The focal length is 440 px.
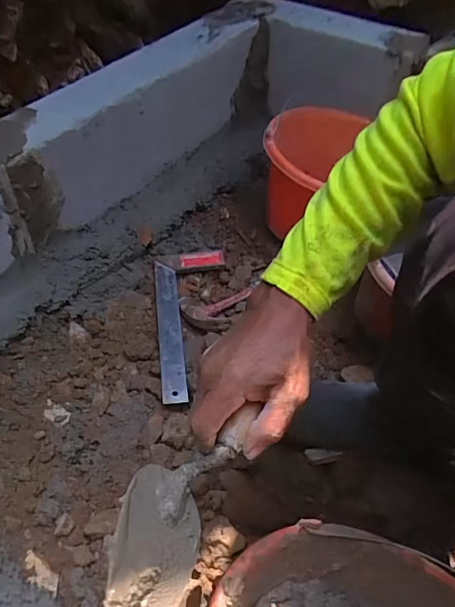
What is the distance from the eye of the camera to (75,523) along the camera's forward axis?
0.501 metres

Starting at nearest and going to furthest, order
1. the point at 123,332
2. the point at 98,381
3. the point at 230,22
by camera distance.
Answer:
the point at 98,381
the point at 123,332
the point at 230,22

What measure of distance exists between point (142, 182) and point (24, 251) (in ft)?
0.934

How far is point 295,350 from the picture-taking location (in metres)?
0.339

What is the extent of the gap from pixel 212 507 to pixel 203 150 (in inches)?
28.53

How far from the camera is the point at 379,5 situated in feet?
3.051

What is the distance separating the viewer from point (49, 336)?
0.683 meters

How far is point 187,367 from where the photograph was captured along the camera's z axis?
2.155ft

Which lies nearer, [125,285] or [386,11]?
[125,285]

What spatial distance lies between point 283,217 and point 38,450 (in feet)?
1.907

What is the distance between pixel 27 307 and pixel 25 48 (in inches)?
15.81

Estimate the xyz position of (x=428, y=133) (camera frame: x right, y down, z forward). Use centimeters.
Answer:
(14.0, -11.7, 34.9)

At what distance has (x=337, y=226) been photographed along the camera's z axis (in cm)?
36.5

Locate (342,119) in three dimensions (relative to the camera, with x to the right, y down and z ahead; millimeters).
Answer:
(194, -313, 844)

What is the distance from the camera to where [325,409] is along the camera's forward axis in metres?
0.614

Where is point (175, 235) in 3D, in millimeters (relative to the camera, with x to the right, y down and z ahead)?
(-107, -124, 865)

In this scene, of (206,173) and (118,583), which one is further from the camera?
(206,173)

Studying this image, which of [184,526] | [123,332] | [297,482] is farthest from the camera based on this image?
[123,332]

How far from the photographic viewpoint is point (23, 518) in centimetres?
48.8

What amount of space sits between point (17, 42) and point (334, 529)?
0.787 meters

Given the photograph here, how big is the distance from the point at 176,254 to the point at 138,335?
0.179 meters

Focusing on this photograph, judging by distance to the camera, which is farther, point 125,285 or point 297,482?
point 125,285

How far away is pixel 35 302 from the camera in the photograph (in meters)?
0.685
